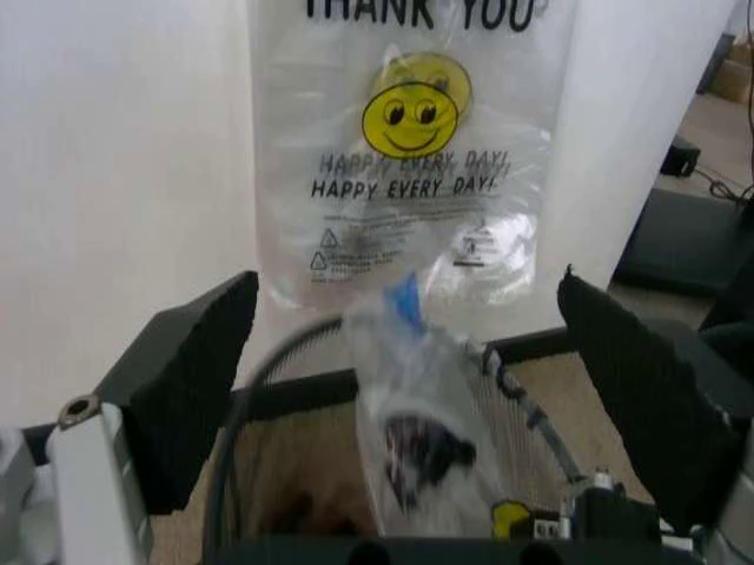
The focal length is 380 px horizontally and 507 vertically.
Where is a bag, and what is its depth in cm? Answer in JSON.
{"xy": [404, 112], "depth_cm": 39.3}
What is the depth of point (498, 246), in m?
0.474
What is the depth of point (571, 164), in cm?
56.3
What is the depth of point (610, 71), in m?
0.512
